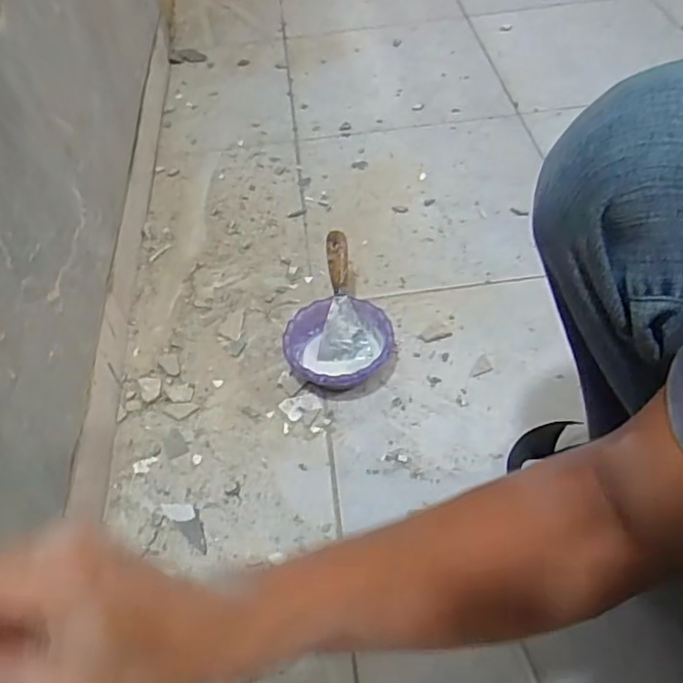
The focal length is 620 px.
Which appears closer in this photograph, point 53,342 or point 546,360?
point 53,342

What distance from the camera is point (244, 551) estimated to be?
644 millimetres

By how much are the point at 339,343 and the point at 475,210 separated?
34.6 centimetres

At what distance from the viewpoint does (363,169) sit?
3.386 feet

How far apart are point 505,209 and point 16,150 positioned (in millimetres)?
662

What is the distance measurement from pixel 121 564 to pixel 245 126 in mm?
1007

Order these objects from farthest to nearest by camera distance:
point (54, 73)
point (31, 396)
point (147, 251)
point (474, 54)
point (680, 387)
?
point (474, 54)
point (147, 251)
point (54, 73)
point (31, 396)
point (680, 387)

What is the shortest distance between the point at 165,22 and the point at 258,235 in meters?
0.69

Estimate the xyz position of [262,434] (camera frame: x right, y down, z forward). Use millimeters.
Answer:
(-93, 109, 731)

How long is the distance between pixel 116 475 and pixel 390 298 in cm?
41.3

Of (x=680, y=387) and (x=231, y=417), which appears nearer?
(x=680, y=387)

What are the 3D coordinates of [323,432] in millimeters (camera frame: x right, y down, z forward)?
(-21, 105, 718)

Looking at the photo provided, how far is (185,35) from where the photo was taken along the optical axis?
54.36 inches

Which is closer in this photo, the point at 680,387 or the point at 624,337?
the point at 680,387

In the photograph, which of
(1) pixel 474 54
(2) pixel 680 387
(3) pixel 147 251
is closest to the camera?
(2) pixel 680 387

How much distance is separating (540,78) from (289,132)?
497 millimetres

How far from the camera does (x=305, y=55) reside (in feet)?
4.34

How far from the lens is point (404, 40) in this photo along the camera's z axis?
1302 mm

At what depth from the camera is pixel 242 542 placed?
65.0 centimetres

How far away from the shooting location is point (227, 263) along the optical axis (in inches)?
36.38

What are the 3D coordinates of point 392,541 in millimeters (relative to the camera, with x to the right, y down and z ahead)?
(26, 104, 323)

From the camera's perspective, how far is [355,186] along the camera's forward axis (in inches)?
39.28

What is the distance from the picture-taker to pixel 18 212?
57.1 centimetres
